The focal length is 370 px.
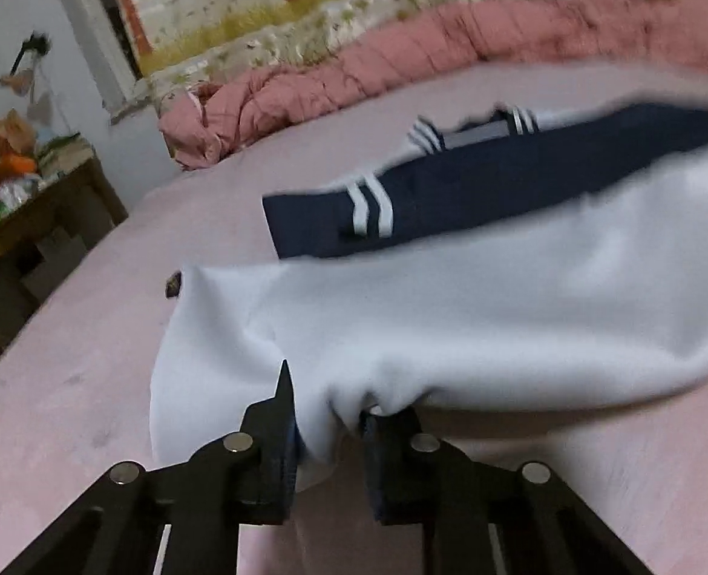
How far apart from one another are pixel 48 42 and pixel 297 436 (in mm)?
1819

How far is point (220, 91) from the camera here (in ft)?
2.938

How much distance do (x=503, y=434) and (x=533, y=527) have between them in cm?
8.1

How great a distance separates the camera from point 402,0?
929mm

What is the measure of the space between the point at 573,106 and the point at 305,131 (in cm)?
58.6

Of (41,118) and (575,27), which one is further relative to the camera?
(41,118)

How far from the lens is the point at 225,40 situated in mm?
990

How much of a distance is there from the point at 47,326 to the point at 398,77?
96.1 centimetres

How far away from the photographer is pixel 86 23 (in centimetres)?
97.1

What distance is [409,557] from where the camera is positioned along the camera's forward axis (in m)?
0.103

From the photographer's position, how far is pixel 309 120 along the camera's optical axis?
906mm

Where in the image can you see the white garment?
(505, 312)

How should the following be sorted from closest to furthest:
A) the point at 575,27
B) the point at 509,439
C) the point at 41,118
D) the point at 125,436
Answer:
the point at 509,439 → the point at 125,436 → the point at 575,27 → the point at 41,118

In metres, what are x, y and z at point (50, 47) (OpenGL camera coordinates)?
(-1.246, 1.006, -0.909)

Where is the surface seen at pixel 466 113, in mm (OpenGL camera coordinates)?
(176, 261, -504)

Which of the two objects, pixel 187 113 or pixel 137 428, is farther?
pixel 187 113

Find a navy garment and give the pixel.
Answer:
(475,185)

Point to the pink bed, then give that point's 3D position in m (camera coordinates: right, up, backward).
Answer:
(81, 366), at (-0.251, -0.077, -0.274)

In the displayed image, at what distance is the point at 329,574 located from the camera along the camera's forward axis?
0.104 meters

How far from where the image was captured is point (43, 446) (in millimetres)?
194
